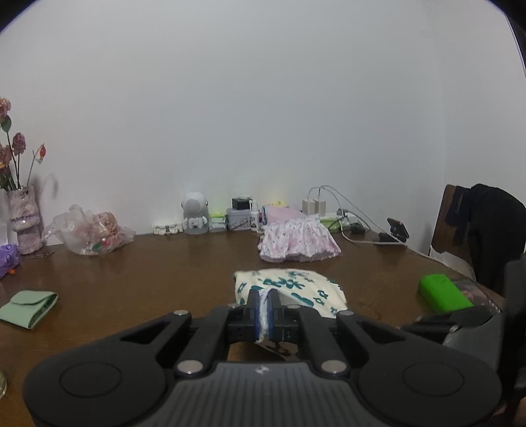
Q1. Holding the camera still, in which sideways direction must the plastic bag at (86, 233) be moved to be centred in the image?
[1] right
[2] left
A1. 1

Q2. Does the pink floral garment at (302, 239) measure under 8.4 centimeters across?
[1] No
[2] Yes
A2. 1

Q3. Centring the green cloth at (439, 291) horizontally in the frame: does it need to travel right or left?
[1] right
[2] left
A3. 2

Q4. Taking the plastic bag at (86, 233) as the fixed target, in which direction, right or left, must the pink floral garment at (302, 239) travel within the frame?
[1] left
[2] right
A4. 1

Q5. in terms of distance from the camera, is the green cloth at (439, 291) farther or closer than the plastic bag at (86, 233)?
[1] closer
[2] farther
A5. 1

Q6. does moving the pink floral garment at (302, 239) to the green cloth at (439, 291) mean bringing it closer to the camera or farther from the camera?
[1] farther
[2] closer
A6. 2

